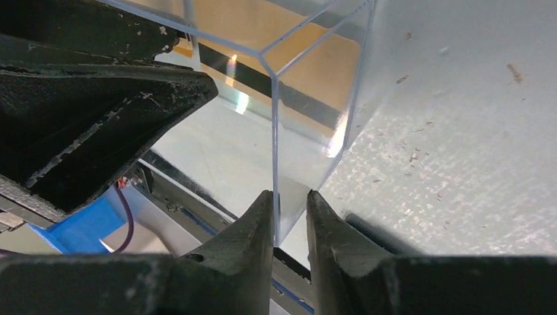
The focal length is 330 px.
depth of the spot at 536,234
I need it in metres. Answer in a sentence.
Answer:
Measured from the camera, the spot at 536,234 is 0.134 m away.
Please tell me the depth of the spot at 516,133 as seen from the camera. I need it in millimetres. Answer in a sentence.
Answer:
Seen from the camera, the spot at 516,133 lies at a depth of 113 mm.
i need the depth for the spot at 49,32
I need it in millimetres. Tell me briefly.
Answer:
The spot at 49,32 sits 145 mm from the camera.
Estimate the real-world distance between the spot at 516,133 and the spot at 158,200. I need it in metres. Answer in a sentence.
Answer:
The vector from the spot at 516,133 to the spot at 158,200 has a length of 0.390 m.
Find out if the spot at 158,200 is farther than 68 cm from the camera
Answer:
No
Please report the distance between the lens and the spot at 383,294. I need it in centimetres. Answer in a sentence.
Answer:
The z-distance from the camera to the spot at 383,294 is 3.5 cm.
